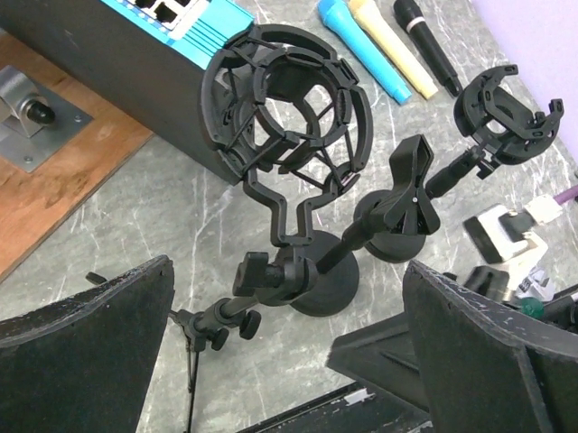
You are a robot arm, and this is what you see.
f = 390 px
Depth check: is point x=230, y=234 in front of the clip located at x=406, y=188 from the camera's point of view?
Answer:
No
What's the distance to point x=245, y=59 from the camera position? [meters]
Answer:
Approx. 0.187 m
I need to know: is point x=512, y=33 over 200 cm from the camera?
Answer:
No
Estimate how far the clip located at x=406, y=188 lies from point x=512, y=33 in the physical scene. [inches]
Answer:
Approx. 32.3 in
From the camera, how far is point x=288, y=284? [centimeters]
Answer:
Approx. 17.3 cm
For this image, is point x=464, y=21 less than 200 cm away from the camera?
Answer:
Yes
